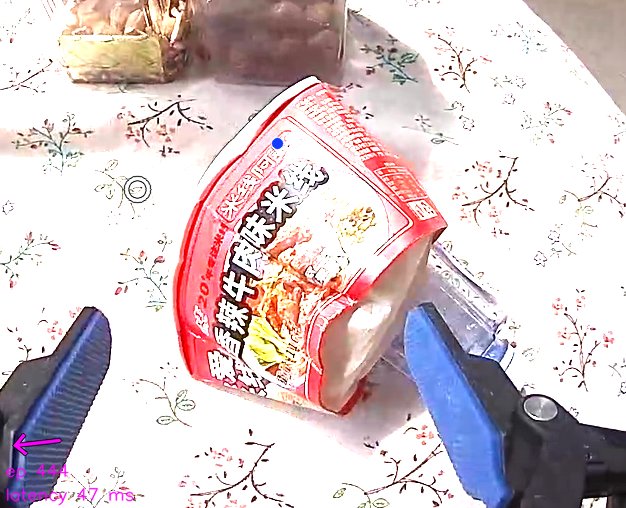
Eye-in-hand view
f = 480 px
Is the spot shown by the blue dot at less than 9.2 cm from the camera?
no
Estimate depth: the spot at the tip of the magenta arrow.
approx. 6.5 cm
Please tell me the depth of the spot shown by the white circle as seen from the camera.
approx. 25.7 cm
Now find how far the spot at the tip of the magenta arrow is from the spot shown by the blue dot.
approx. 14.8 cm
